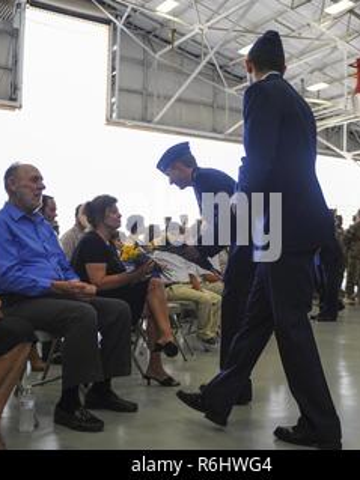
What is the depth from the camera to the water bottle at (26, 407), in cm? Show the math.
Edge pixels: (27, 387), (27, 432)
True span across the view ≈ 19.1 cm
Span in pixels = 432 - 387 = 45 px
Focal length ≈ 560 px
Depth = focal length * true span / span in pixels = 560 * 19.1 / 45 = 237.7 cm
